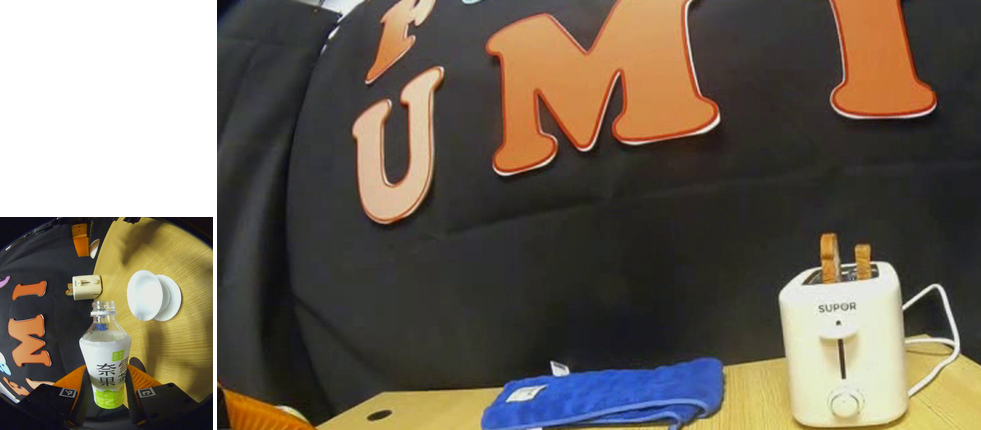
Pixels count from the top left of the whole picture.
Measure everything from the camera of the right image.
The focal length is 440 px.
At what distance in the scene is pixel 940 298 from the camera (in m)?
0.45

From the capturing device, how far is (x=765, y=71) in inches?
21.22

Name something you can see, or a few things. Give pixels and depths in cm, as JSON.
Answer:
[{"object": "cream toaster", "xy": [843, 350], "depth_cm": 30.5}, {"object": "folded blue cloth", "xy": [605, 399], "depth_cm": 49.4}]

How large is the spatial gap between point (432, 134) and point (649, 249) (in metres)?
0.48

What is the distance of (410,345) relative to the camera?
2.621 ft

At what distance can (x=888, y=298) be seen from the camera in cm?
29.1

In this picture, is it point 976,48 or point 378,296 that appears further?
point 378,296

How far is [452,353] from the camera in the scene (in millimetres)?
759

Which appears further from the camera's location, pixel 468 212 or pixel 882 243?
pixel 468 212

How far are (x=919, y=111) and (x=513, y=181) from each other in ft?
2.00

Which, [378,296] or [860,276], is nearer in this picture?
[860,276]

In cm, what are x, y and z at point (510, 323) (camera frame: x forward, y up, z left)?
(70.9, -19.8, 15.8)

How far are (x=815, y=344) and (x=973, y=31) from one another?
1.850ft

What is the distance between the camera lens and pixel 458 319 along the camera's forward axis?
0.75 metres

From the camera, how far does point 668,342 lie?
613 millimetres

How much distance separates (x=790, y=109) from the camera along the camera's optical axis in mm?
529

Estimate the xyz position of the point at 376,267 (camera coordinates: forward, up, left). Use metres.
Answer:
(0.823, -0.091, 0.487)

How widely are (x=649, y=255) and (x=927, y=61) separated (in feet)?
1.69
